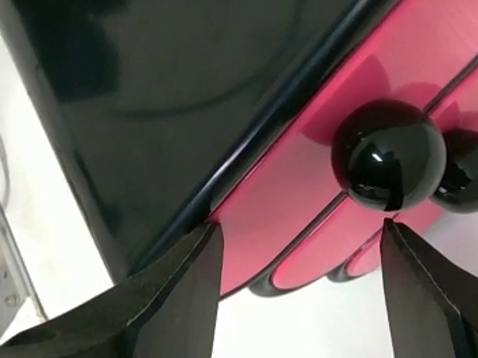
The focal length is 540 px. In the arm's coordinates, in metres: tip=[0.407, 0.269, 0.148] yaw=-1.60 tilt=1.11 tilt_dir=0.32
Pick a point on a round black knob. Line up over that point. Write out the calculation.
Round black knob: at (389, 152)
Going straight down, the gripper lands at: (473, 234)
Gap right in the image ≈ 0.029 m (measured in the arm's xy plane; from this camera angle, the point appears left of the landing spot)
Gap up in the image ≈ 0.020 m
Image right, in the arm's axes = (cos(yaw), sin(yaw)) = (cos(-1.60), sin(-1.60)) = (-0.029, -1.000)
Image up, in the arm's axes = (-sin(yaw), cos(yaw)) = (1.000, -0.029)
Move = gap right × image right + gap up × image up = 0.029 × (-0.029, -1.000) + 0.020 × (1.000, -0.029) = (0.019, -0.030) m
Goal = tip + move = (0.407, 0.269) + (0.019, -0.030) = (0.426, 0.239) m
Length of the move = √(0.019² + (-0.030)²) = 0.036 m
Lined up already (within 0.02 m)? 0.036 ≥ 0.02, so no
